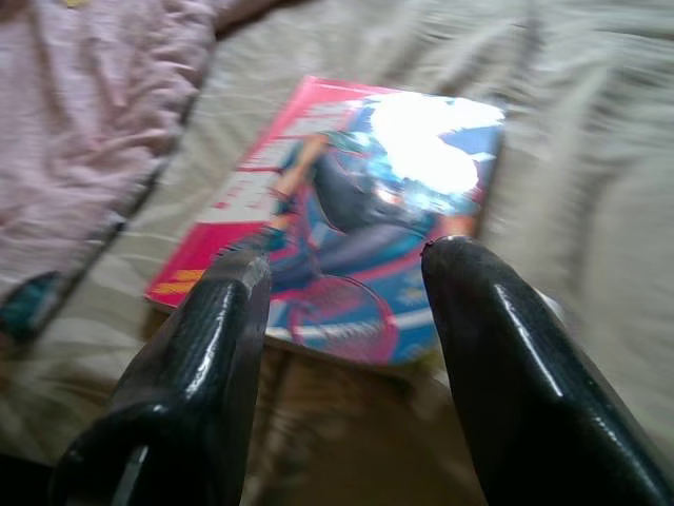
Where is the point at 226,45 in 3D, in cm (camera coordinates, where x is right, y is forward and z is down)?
(-7.8, 30.0, -14.9)

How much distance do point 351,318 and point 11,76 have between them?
0.26 metres

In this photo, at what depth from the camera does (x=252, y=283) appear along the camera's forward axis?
0.255 ft

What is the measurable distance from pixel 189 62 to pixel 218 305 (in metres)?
0.24

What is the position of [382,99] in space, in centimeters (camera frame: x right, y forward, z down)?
(2.8, 24.1, -8.8)

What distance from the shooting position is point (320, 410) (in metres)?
0.15

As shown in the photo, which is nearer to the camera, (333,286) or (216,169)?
(333,286)

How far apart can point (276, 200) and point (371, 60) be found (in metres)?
0.14

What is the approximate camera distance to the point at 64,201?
0.663 feet

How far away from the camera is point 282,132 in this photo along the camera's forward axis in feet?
0.76

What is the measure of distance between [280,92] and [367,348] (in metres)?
0.18

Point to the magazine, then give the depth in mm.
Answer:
[348, 220], 186 mm

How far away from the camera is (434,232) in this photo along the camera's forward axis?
175 millimetres

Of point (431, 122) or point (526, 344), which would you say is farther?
point (431, 122)

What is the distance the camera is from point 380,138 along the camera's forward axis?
21.8cm

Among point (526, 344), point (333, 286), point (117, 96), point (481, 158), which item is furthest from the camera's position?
point (117, 96)

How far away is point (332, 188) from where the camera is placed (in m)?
0.20

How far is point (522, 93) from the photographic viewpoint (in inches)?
9.58
